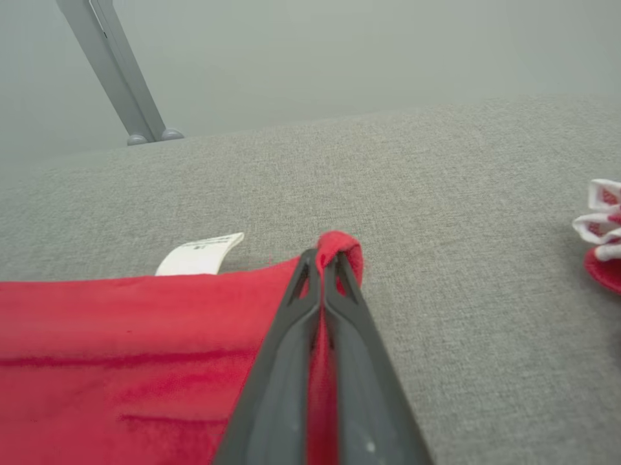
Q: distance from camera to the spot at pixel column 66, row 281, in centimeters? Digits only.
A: 15.2
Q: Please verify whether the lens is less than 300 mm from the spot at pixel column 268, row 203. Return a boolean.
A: true
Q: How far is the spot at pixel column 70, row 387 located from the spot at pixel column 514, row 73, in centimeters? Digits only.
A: 71.1
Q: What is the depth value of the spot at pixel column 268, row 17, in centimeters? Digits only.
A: 46.8
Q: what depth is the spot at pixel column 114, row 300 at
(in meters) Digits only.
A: 0.139
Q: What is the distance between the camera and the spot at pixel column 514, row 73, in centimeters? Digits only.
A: 55.0
